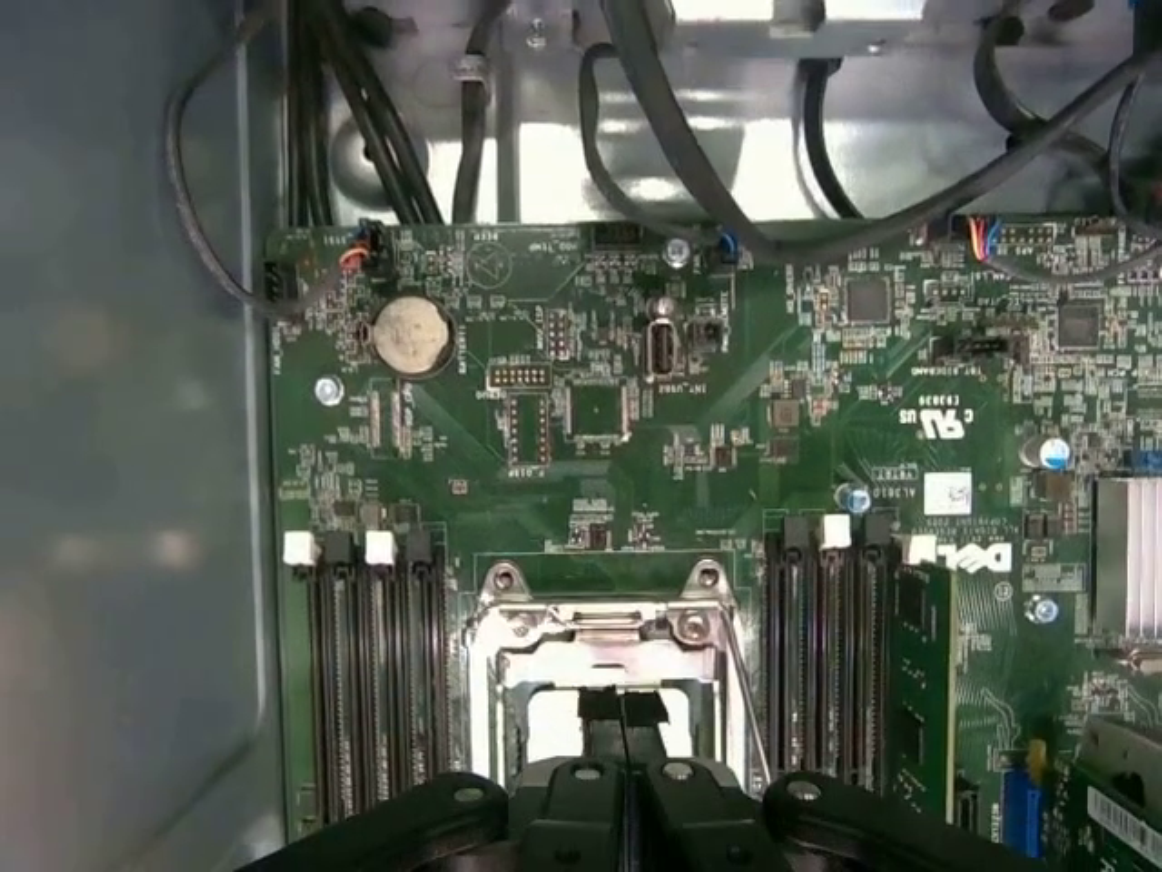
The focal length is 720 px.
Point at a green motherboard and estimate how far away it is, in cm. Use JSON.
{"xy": [571, 413], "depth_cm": 19.7}
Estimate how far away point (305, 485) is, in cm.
19.7
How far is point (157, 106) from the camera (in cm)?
14.9
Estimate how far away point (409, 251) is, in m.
0.195
